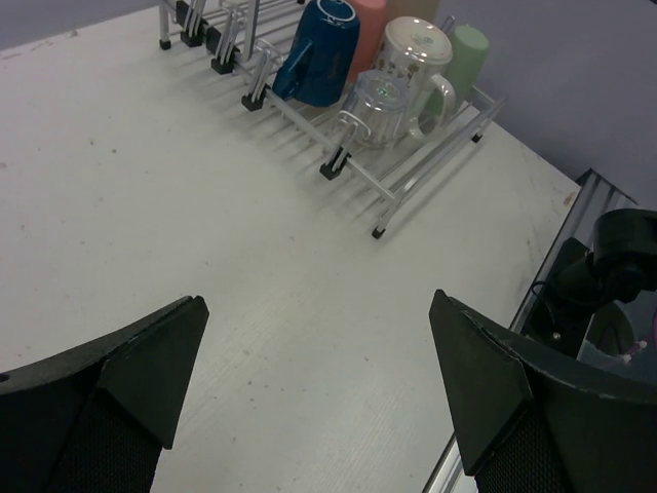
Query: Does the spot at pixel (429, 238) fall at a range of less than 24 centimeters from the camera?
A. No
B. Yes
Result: A
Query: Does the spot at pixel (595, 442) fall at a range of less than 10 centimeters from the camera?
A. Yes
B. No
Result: A
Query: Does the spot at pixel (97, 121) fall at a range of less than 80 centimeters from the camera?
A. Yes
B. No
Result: A
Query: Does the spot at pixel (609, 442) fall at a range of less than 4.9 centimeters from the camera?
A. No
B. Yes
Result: A
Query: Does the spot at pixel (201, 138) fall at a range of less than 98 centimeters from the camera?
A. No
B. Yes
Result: B
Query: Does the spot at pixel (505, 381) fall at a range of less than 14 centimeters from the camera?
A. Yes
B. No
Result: A
